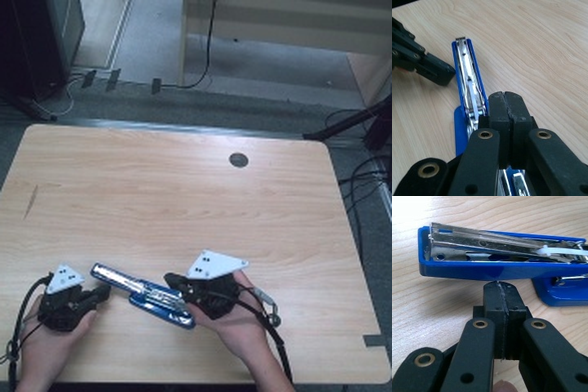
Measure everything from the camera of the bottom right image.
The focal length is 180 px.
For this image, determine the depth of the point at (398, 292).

10.6 cm

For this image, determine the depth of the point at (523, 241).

9.9 cm

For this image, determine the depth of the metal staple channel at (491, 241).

8.7 cm

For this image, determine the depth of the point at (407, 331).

9.6 cm

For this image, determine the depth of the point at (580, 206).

22.3 cm

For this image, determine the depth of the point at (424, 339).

9.7 cm

